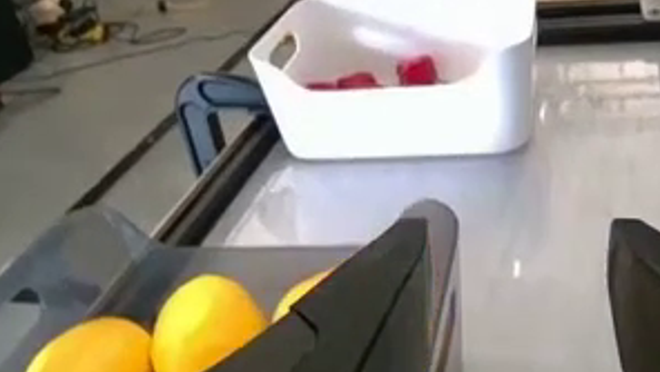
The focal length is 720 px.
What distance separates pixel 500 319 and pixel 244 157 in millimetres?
243

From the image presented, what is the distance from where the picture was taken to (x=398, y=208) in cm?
45.8

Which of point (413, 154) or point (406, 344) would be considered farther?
point (413, 154)

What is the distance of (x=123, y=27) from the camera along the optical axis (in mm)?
3794

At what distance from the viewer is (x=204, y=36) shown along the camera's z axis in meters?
3.46

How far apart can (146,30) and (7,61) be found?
2.012ft

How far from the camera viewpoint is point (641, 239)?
3.59 inches

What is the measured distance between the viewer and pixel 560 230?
1.315ft

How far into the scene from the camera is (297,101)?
1.622ft

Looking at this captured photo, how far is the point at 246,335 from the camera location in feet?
1.07

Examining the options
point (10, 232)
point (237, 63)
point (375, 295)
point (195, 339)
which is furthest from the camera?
point (237, 63)

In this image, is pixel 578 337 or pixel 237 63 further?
pixel 237 63

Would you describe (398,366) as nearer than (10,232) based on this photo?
Yes

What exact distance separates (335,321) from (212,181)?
0.44 meters

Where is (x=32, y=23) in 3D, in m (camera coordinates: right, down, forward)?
(-1.403, -0.790, 3.717)

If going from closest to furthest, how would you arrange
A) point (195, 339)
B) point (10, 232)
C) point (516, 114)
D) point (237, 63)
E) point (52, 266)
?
point (195, 339), point (52, 266), point (516, 114), point (10, 232), point (237, 63)

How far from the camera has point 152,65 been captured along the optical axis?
3286 mm

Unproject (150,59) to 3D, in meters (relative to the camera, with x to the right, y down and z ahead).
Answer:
(-0.779, -0.571, 3.373)

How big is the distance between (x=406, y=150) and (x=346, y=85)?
0.10 metres

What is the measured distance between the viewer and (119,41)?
3.62 meters

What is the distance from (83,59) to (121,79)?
0.42m

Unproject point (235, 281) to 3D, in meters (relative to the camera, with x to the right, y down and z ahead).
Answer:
(-0.042, 0.044, 0.356)

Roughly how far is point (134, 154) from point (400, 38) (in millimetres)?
2120
